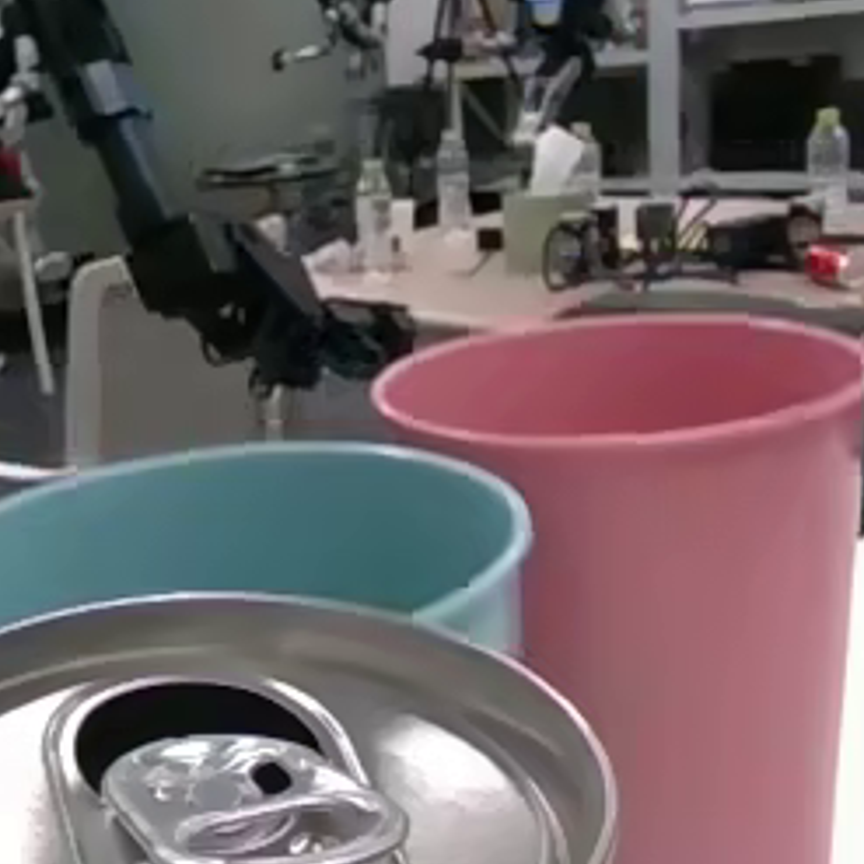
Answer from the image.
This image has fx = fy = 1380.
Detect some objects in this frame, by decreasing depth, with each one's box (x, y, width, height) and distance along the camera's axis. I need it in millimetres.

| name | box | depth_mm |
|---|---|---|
| clear plastic bottle | [357, 157, 38, 119] | 2542 |
| clear plastic bottle | [570, 122, 35, 77] | 2447 |
| clear plastic bottle | [805, 108, 45, 116] | 2306 |

